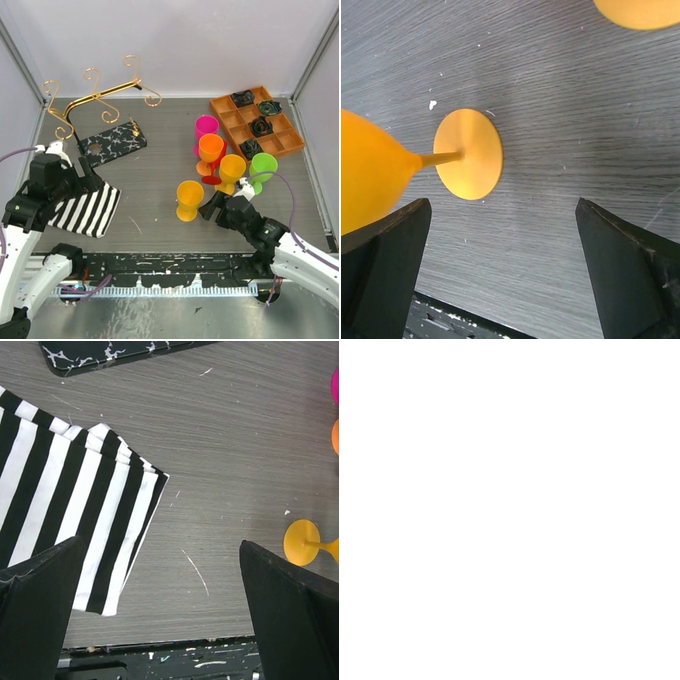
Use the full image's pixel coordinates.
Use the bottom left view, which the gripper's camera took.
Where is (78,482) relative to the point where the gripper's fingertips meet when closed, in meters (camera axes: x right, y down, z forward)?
(-0.101, -0.050, 0.170)

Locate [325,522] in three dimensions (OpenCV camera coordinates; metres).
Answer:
(0.258, 0.020, 0.459)

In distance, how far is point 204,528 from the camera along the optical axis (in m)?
0.385

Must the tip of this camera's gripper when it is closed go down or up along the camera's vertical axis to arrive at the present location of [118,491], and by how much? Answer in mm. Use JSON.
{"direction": "up", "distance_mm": 40}

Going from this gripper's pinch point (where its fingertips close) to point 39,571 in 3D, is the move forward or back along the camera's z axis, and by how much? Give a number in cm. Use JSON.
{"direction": "back", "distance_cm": 5.4}

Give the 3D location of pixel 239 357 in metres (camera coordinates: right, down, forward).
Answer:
(0.101, -0.220, 0.397)

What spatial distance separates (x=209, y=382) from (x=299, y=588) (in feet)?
1.178

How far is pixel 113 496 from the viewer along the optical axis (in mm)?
333

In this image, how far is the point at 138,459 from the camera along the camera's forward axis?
34.4 cm

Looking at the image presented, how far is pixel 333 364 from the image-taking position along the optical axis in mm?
456

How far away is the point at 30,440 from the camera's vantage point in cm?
30.1

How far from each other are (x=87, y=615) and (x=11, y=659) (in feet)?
0.906

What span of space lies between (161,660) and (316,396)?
46.5cm

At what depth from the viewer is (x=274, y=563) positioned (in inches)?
4.18

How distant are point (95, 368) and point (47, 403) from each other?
0.231 ft

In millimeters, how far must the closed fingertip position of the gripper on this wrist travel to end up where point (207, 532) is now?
244

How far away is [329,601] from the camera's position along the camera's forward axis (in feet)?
0.229

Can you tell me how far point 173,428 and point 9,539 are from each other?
0.780ft

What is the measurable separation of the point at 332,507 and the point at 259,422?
7.66 inches

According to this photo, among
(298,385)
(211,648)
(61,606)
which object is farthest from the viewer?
(298,385)

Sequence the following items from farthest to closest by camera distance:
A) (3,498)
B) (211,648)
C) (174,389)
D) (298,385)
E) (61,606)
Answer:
(298,385) > (211,648) > (174,389) > (3,498) > (61,606)

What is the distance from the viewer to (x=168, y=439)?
0.364 metres

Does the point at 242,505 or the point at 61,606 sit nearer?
the point at 61,606

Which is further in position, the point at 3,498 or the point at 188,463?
the point at 188,463

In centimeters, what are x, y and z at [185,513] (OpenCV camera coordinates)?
(2.1, 0.3, 37.5)

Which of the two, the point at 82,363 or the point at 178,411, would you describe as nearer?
the point at 82,363

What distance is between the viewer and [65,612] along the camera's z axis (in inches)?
4.80
